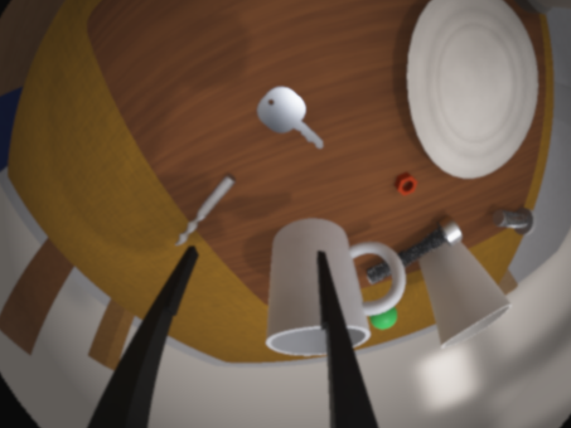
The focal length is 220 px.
<question>How far is the plate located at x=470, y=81 from the end effector fingertips (mm)?</question>
<answer>about 197 mm</answer>
<question>The bolt located at x=431, y=242 — how far ahead of the fingertips along the approach axis (mm)?</question>
<answer>about 49 mm</answer>
<question>teleop check: sideways distance from claw to the nut (mm)?</question>
<answer>right: 116 mm</answer>
<question>For this frame, decide whether the end effector is aligned with the drill bit to within 25 mm. Reply YES or NO.</question>
<answer>NO</answer>
<question>State whether the key appears left or right of the gripper.</question>
<answer>right</answer>
<question>How much further along its pointing direction must the tool tip go to reach the level of the key (mm)?</question>
<answer>about 60 mm</answer>
<question>Should you shift left or right to be lined up with the cup located at x=460, y=293?</question>
<answer>right</answer>
